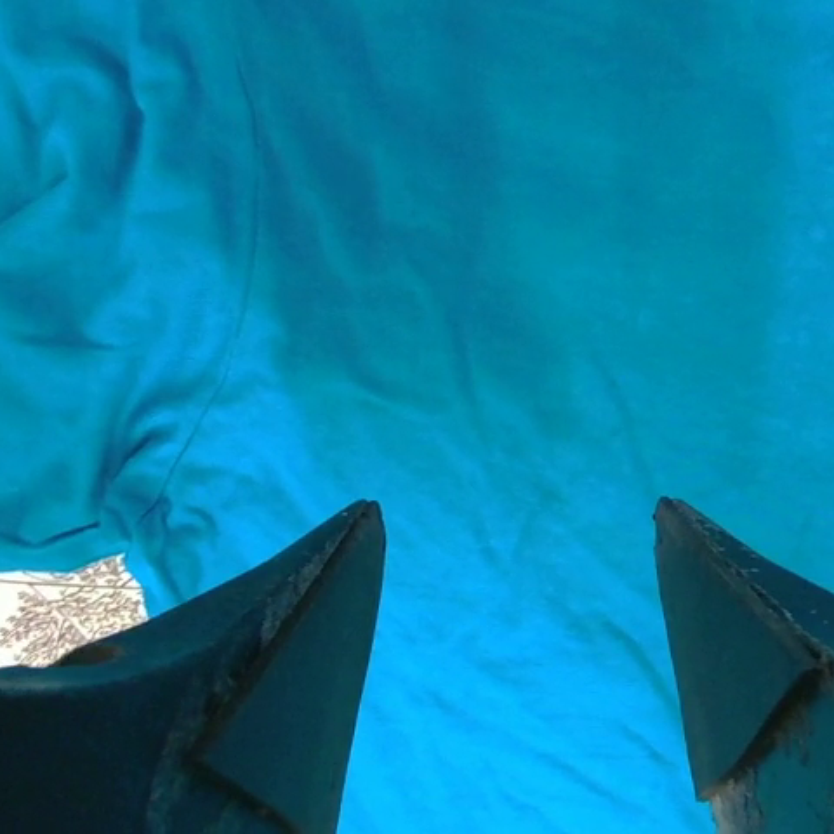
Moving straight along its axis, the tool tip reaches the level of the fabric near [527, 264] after 0.059 m.
